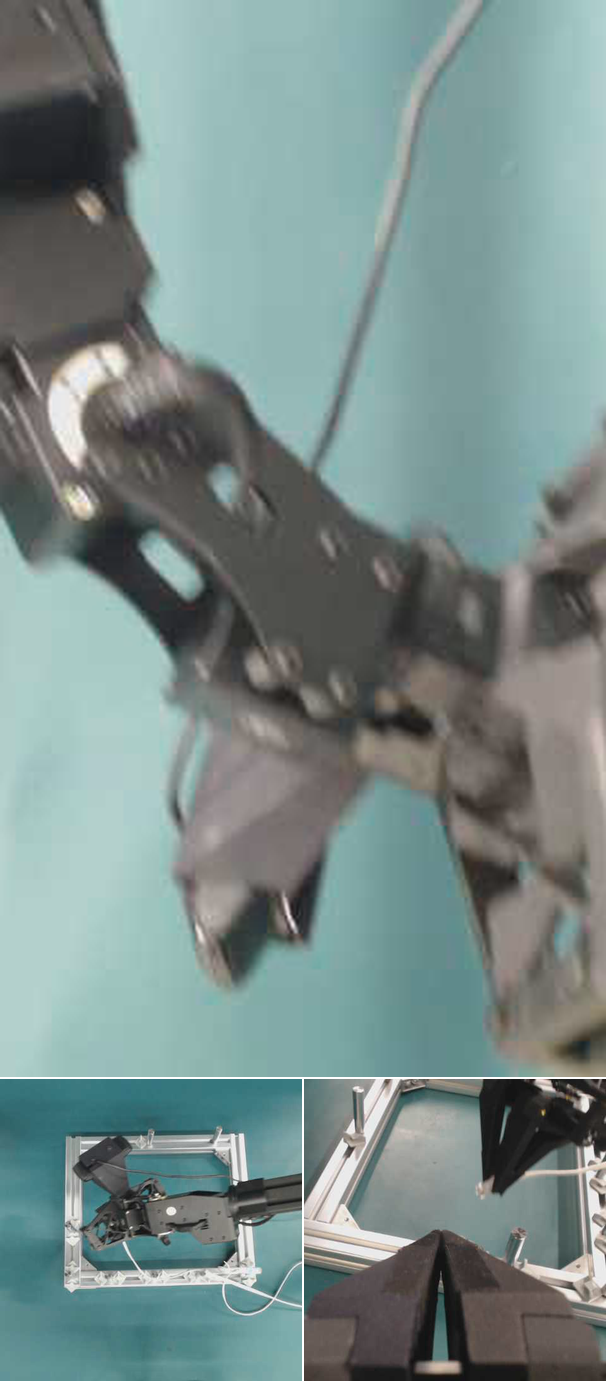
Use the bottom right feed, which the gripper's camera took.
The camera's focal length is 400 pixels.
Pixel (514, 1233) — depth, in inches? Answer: I'd say 12.3 inches.
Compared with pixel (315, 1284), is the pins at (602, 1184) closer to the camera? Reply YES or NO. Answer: NO.
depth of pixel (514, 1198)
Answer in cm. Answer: The depth is 45.1 centimeters.
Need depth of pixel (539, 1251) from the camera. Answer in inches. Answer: Roughly 15.9 inches from the viewpoint.
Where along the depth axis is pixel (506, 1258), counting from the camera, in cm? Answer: About 33.6 centimeters.
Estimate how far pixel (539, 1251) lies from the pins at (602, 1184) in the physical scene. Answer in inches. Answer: Roughly 4.0 inches.
